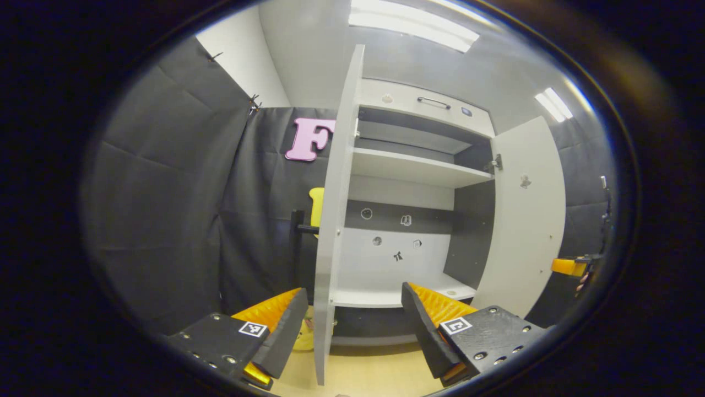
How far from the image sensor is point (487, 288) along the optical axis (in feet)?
0.91

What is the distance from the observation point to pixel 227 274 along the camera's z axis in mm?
681

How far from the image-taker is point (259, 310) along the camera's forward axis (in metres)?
0.09

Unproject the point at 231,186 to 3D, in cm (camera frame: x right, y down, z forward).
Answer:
(-61.7, -8.2, 75.3)

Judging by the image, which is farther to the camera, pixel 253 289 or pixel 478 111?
pixel 253 289

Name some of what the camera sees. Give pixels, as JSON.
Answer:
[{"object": "wooden floor", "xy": [363, 375]}, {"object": "bar handle", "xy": [434, 101]}, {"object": "white shoe cabinet", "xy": [418, 171]}]

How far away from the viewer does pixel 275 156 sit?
79.9 cm

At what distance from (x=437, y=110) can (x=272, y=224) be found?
798 mm

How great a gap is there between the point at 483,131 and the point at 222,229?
3.754 feet

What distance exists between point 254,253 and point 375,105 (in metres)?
0.83

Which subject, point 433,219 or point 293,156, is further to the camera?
point 293,156

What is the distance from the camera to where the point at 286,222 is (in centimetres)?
76.3

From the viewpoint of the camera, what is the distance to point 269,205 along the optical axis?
0.76 metres

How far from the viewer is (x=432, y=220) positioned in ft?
1.73

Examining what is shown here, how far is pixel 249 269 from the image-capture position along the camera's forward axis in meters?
0.71

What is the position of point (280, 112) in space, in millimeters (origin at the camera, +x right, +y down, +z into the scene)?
(-406, -578, 840)

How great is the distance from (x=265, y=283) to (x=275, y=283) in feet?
0.19

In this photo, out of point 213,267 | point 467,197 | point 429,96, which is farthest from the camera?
point 213,267
